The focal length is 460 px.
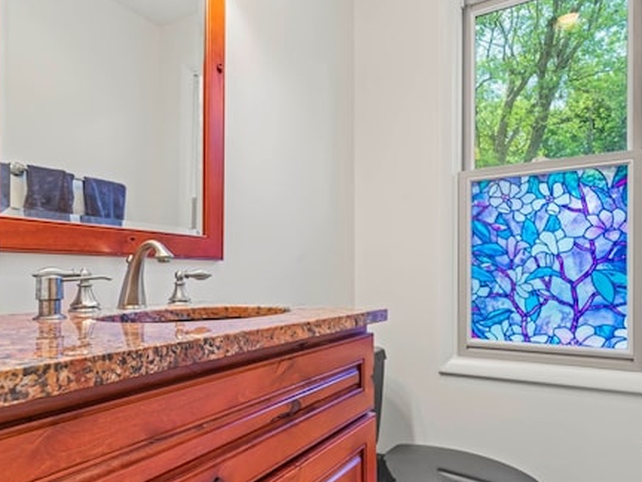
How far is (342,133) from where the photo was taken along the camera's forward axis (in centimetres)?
184

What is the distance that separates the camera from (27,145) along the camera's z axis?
88cm

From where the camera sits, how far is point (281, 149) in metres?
1.52

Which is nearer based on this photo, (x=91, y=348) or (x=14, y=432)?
(x=14, y=432)

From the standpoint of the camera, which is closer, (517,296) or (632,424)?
(632,424)

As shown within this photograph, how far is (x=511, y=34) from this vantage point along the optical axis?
66.9 inches

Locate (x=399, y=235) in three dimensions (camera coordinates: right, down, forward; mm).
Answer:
(306, -18, 1782)

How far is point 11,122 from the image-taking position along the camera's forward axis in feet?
2.81

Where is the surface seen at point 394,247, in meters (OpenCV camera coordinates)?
(0.29, 0.03, 1.79)

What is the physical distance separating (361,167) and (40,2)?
47.3 inches

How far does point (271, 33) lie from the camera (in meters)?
1.49

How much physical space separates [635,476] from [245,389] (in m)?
1.38

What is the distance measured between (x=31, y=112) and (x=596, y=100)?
1600 mm

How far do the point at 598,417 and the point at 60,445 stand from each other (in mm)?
1512

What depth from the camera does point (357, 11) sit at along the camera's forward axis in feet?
6.36

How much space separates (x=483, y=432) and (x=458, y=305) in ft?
1.46

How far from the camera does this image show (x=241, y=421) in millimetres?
571

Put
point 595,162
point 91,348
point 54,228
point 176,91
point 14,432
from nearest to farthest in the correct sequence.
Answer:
point 14,432, point 91,348, point 54,228, point 176,91, point 595,162

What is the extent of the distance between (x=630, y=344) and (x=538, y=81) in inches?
37.2

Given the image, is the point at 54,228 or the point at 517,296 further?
the point at 517,296

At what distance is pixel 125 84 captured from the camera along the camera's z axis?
1.07 meters

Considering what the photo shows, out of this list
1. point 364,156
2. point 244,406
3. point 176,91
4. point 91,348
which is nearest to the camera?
point 91,348

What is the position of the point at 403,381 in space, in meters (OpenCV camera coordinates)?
(0.32, 0.54, 1.73)
